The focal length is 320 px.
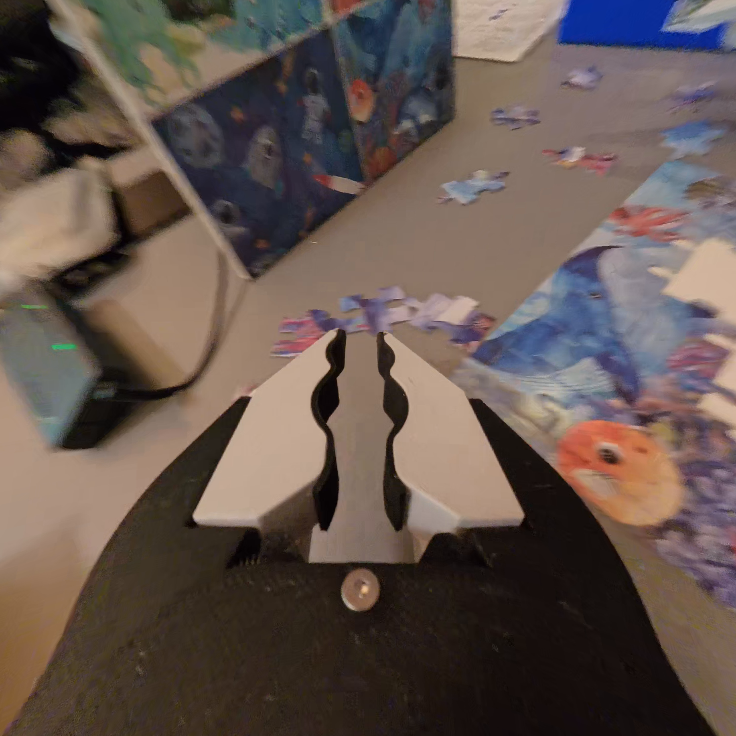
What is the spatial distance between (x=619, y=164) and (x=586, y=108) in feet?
0.352

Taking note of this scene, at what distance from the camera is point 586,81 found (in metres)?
0.369

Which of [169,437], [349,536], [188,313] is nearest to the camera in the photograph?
[349,536]

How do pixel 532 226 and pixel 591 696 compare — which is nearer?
pixel 591 696

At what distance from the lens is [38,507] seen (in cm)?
18.6

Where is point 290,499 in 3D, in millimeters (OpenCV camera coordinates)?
(-16, 28, 67)

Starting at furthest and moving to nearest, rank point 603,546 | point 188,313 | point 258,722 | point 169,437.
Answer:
point 188,313 → point 169,437 → point 603,546 → point 258,722

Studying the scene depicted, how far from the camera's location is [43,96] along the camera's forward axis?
130.9 cm

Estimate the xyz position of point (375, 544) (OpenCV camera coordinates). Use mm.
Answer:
(4, 87, 159)

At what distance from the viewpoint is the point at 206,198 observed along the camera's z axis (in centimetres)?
21.0

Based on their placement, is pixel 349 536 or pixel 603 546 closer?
pixel 603 546

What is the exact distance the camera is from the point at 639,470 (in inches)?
6.40

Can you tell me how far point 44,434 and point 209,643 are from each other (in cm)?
21.9

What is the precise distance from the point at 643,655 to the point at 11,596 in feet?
0.864

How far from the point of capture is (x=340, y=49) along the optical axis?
0.771ft

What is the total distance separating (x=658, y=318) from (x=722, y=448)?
0.083 meters

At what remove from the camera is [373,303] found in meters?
0.237

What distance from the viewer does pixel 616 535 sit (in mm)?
150

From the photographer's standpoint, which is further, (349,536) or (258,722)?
(349,536)

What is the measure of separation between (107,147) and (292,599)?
239.6cm

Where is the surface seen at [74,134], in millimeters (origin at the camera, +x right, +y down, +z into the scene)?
(-1843, -1457, 2025)

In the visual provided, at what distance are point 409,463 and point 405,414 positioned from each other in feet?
0.076

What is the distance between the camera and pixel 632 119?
1.051ft
